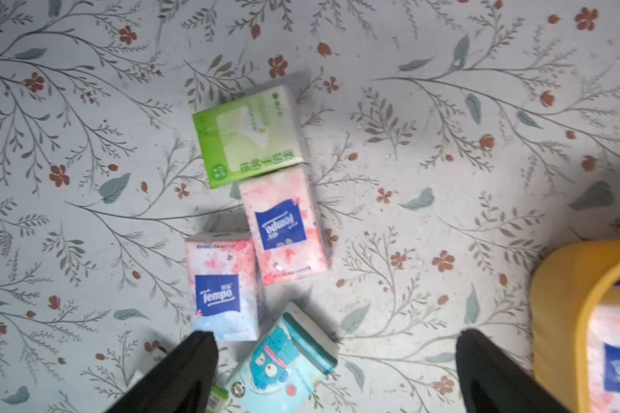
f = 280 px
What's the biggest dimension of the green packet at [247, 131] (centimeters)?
Roughly 7.3 cm
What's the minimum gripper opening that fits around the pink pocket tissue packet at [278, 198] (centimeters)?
Roughly 5.0 cm
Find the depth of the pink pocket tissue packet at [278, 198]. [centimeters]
Roughly 19.8 cm
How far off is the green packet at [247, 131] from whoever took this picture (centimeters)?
Roughly 19.7 cm
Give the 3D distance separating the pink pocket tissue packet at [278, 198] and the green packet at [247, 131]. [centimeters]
Roughly 5.0 cm
